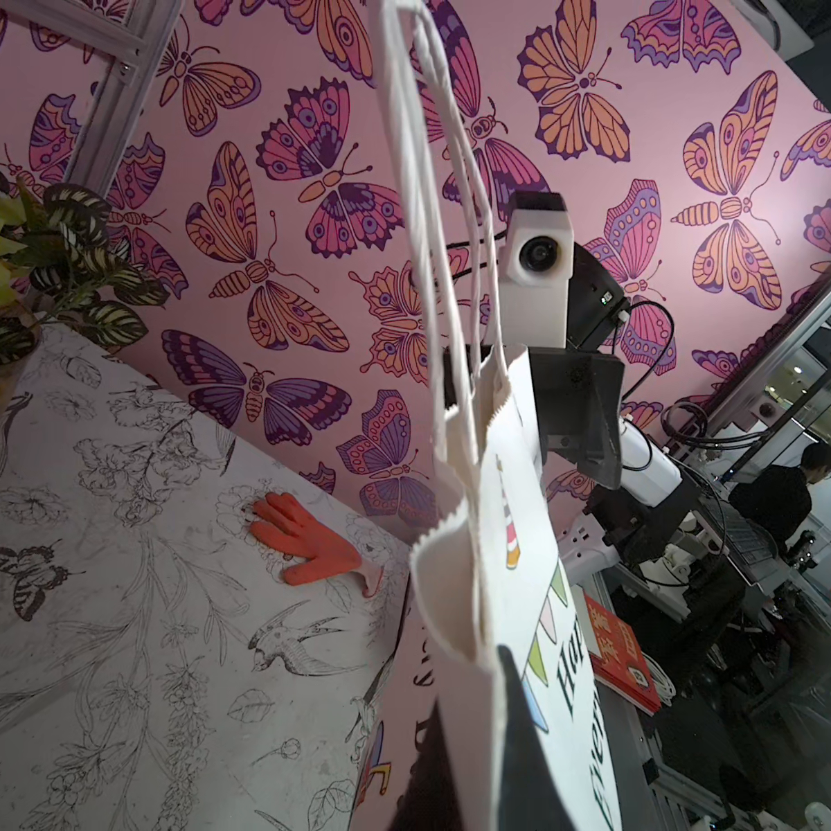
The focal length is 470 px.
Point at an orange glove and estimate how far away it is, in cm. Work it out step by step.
Pixel: (290, 529)
Opposite edges: (287, 583), (330, 529)
Span in the image = √((330 - 287)² + (583 - 529)²) = 69 px
Physical span ≈ 10.0 cm
Distance from the camera = focal length · physical span / span in the image = 470 · 10.0 / 69 = 68.1 cm
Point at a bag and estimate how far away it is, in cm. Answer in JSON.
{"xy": [488, 714], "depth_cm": 6.2}
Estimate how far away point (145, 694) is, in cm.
44.3
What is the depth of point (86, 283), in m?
0.469
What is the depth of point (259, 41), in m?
0.625
